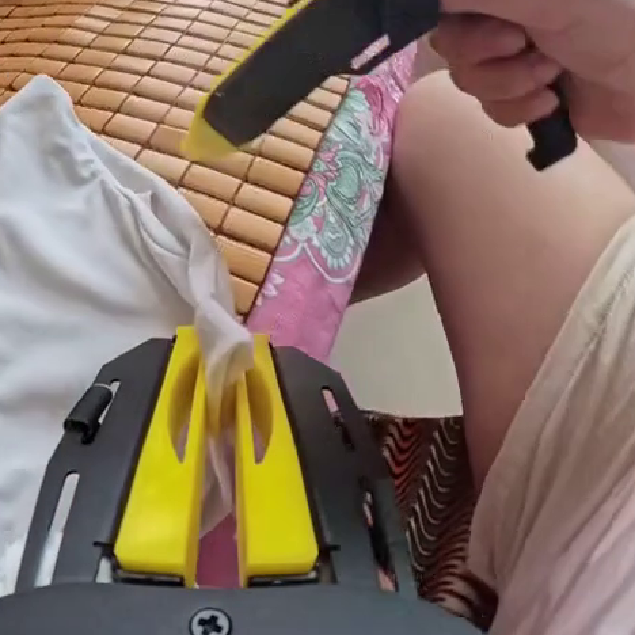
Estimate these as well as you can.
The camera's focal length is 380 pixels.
Nearer to camera: the point at column 301, row 407, or the point at column 148, row 457?
(1) the point at column 301, row 407
(2) the point at column 148, row 457
Answer: 2
how far is the point at column 159, row 37 from the point at column 37, row 8 in real life
(1) 27.1 cm
(2) 38.2 cm
(3) 19.2 cm
Answer: 3
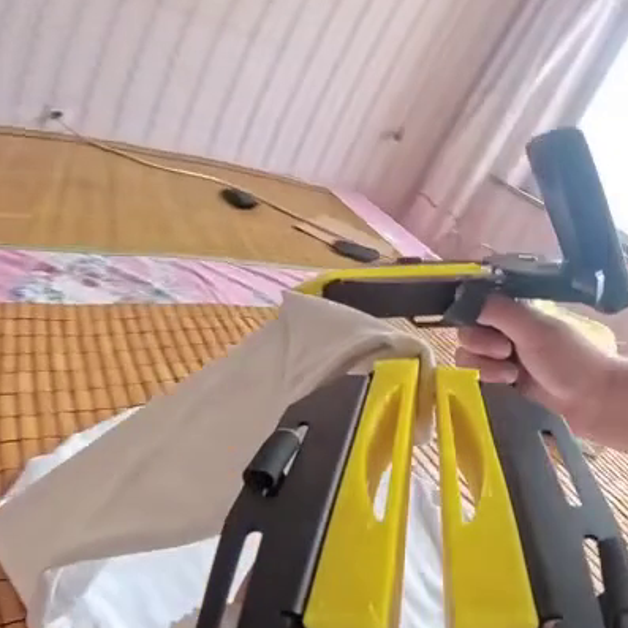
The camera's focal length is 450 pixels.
how far is the point at column 329, row 568 from the point at column 495, row 506 in real life
(1) 3.2 cm
(2) 2.1 cm
Answer: 1
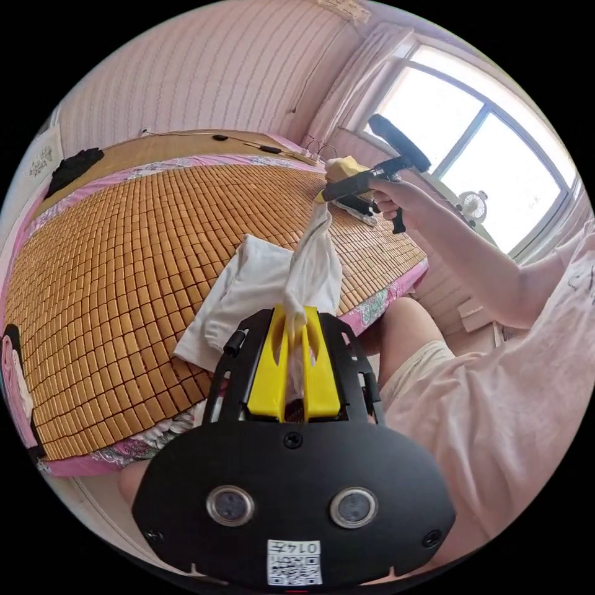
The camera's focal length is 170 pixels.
how far is the point at column 256, row 155 from the point at column 271, row 281 in real life
(1) 60.7 cm
(2) 98.9 cm
Answer: 2
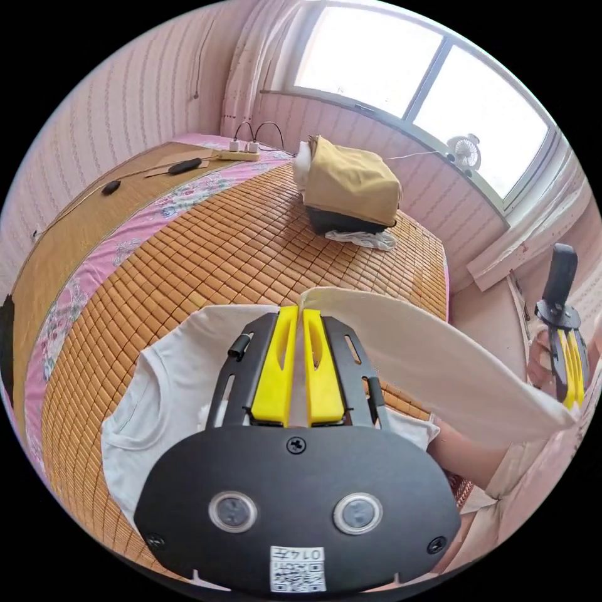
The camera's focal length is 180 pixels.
how far is the point at column 422, row 251 from the point at column 317, row 262 in real life
(1) 33.2 cm
(2) 80.1 cm
(3) 51.5 cm
Answer: 3
